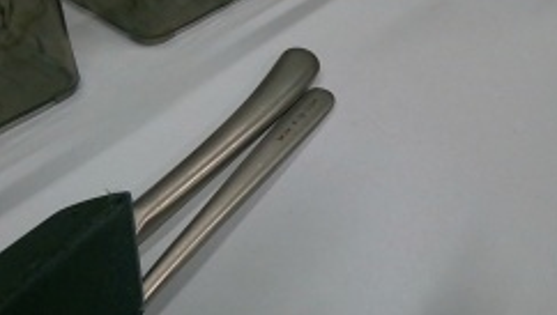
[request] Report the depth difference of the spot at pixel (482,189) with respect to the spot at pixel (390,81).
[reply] Approximately -0.042 m.
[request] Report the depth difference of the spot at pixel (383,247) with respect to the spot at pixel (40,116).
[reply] Approximately -0.033 m.
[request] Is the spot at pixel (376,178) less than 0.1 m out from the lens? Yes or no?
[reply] No
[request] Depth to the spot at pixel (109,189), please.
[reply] 0.170 m from the camera.
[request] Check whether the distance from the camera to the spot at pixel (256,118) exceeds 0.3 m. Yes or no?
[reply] No
